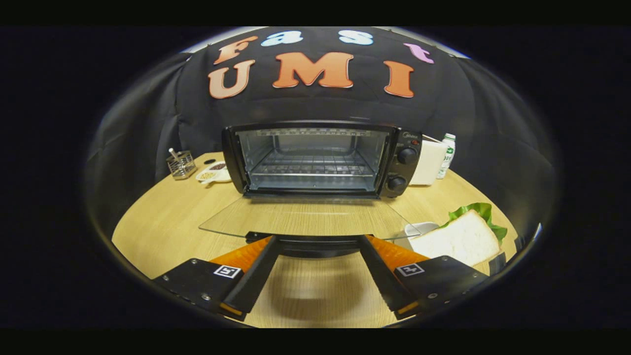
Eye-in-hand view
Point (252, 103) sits 661 millimeters from the camera.
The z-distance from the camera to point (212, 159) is 669 millimeters.
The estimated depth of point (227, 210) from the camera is 308 millimeters.
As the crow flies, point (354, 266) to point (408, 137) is 254 millimeters.
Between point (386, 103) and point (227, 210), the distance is 770 millimeters.
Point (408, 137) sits 240 millimeters from the camera.
